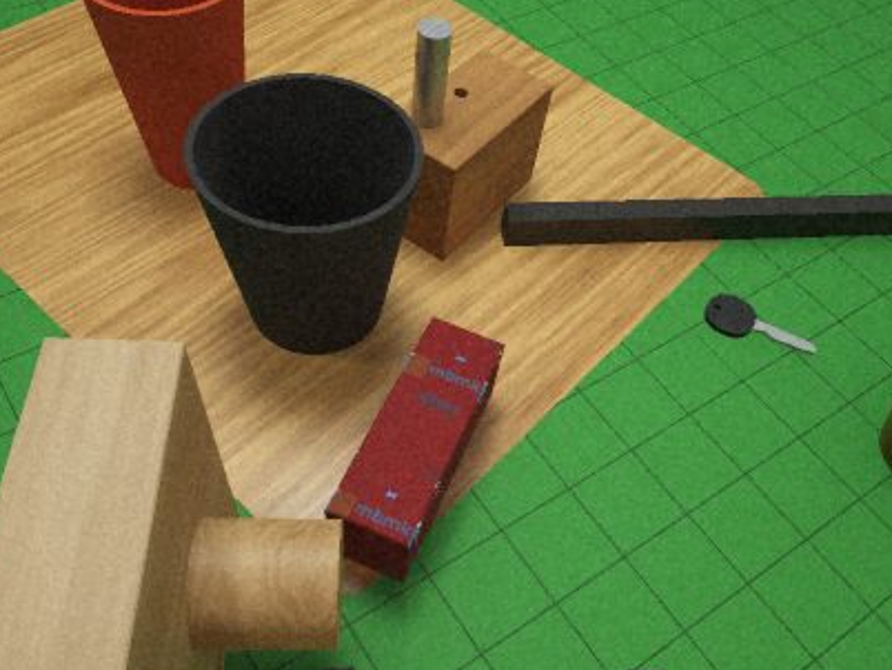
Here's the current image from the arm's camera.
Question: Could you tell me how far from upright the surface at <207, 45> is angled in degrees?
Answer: 6

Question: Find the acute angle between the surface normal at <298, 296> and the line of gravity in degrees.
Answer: 81

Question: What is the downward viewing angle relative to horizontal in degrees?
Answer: 52

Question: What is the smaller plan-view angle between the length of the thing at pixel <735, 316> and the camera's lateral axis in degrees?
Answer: 27

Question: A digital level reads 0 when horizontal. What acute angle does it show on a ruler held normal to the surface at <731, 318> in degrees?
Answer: 88

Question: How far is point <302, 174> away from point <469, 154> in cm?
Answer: 7.2

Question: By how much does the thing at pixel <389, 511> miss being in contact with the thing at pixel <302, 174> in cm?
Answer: 2.5

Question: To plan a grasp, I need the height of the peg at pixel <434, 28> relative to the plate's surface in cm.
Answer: 4.2

